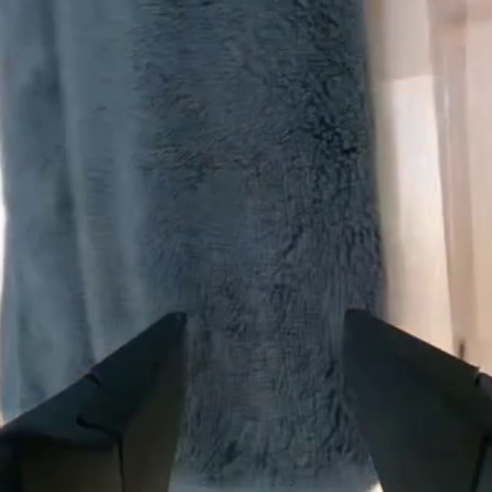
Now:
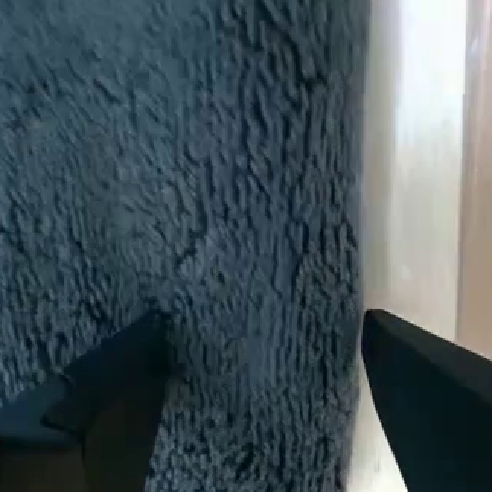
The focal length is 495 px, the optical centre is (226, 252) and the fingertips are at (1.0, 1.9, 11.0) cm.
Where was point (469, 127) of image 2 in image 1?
[444, 175]
